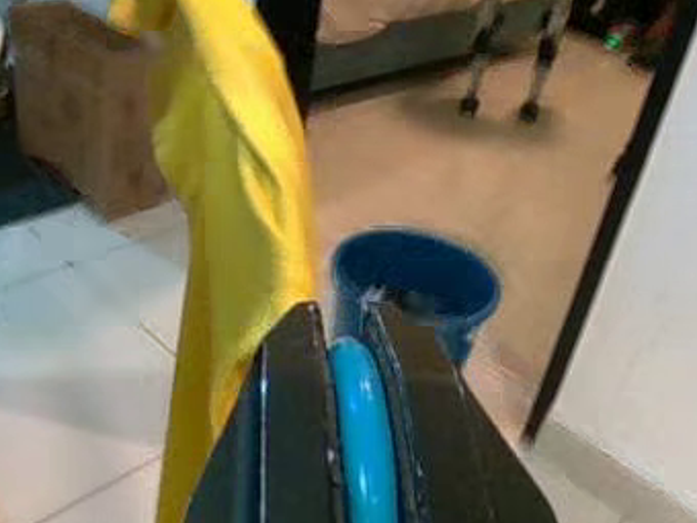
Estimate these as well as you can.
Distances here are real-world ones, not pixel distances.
Any idea how far point (671, 165) is from point (577, 380)? 15.6 inches
Any idea how far point (476, 454) is from point (462, 390)? 0.4 inches
Any idea how far point (472, 327) is from point (312, 407)? 48.7 inches
I want to know how far point (671, 165) is from the camera. 45.4 inches
For this image, determine the depth of point (462, 390). 3.5 inches
Which is nearer in depth, point (476, 454) or point (577, 380)? Point (476, 454)
